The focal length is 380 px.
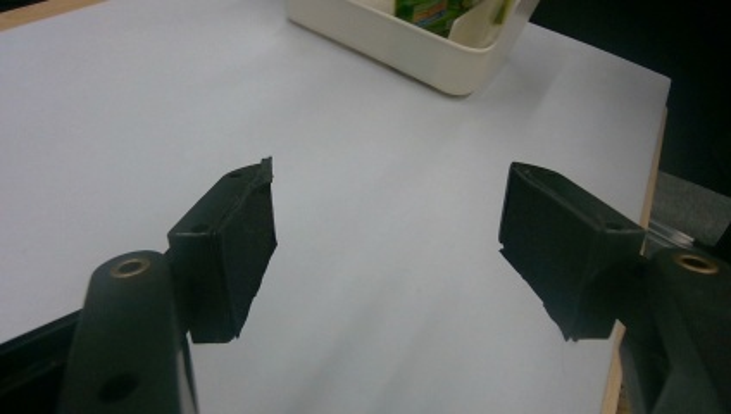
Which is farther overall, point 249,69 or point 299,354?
point 249,69

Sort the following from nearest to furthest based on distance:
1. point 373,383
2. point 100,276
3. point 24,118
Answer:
point 100,276, point 373,383, point 24,118

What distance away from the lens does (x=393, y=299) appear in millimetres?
207

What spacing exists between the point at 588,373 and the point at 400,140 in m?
0.192

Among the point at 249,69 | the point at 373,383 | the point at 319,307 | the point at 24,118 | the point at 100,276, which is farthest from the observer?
the point at 249,69

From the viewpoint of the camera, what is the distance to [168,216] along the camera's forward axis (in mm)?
220

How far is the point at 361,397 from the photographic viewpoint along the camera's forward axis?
17.3 centimetres

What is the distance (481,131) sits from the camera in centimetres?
31.3

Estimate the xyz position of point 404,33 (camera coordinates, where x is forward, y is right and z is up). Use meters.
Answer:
(0.313, 0.033, 0.146)

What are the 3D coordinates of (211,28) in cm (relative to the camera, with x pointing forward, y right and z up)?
(36.0, -14.9, 17.3)

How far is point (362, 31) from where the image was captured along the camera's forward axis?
336mm

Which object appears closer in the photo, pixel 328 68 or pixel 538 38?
pixel 328 68

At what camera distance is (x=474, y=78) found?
1.038ft

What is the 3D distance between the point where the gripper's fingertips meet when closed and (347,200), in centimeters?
13.9

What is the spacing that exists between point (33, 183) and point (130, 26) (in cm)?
19.6

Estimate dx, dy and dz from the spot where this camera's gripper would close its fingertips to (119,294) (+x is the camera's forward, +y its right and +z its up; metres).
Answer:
(-0.043, -0.048, -0.020)

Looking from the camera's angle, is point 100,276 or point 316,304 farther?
point 316,304

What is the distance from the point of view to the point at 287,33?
37.2 centimetres

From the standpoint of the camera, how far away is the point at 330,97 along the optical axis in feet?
1.032

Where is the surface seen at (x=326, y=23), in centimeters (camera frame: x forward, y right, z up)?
(35.5, -3.7, 17.5)

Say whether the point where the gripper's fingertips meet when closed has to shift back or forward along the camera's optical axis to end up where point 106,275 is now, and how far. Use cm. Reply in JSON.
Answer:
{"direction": "back", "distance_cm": 3.7}

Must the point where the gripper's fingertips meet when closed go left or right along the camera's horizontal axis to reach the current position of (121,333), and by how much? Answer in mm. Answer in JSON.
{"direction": "left", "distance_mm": 42}

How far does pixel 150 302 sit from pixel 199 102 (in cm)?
26.3

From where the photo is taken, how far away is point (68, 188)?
0.223 m

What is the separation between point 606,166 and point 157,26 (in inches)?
16.48

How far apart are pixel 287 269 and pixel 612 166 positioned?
0.276m

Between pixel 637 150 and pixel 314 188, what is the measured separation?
28.4 cm
